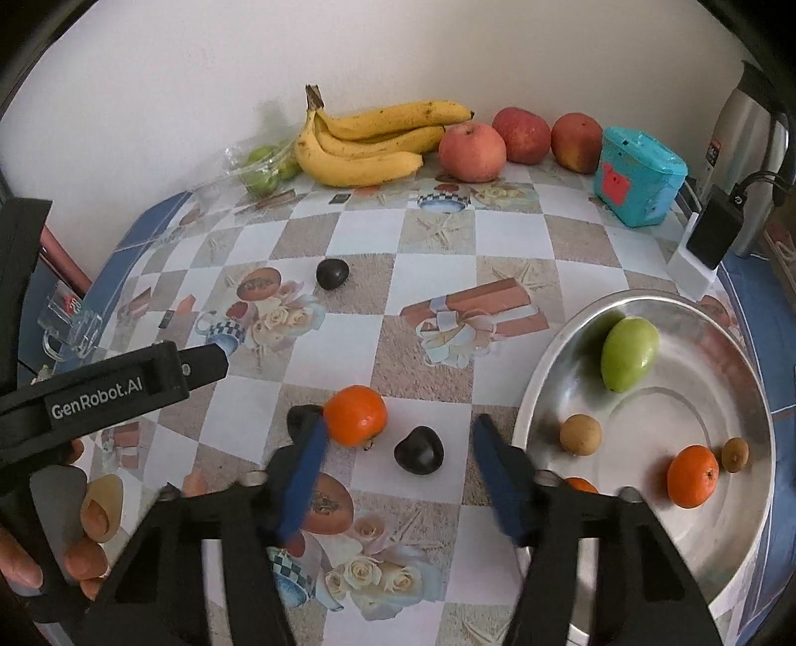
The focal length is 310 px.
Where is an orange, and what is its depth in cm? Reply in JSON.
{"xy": [354, 416], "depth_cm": 15.6}
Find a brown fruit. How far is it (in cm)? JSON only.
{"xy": [581, 434], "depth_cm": 13.7}
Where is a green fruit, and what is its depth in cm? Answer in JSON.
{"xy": [631, 342], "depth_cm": 14.1}
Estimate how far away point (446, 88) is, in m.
0.298
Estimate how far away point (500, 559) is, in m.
0.130
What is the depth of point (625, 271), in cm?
20.2
